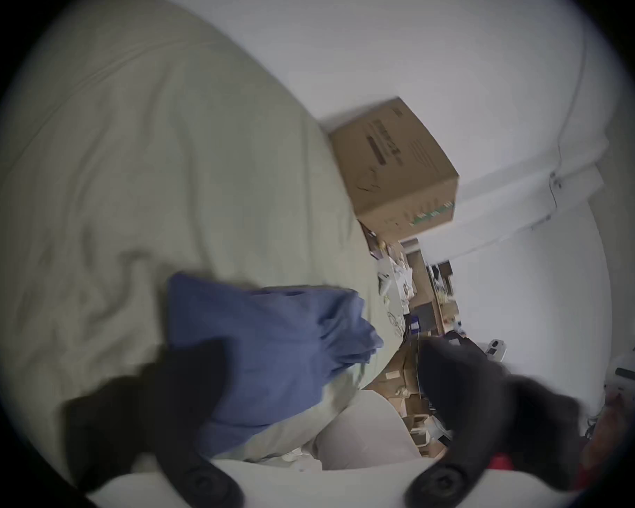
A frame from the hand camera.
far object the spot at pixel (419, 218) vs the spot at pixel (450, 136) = spot at pixel (450, 136)
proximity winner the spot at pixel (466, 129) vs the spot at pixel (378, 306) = spot at pixel (378, 306)
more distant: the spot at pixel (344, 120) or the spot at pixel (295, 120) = spot at pixel (344, 120)
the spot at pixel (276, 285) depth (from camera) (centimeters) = 27.7
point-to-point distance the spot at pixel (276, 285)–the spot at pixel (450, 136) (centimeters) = 164.1
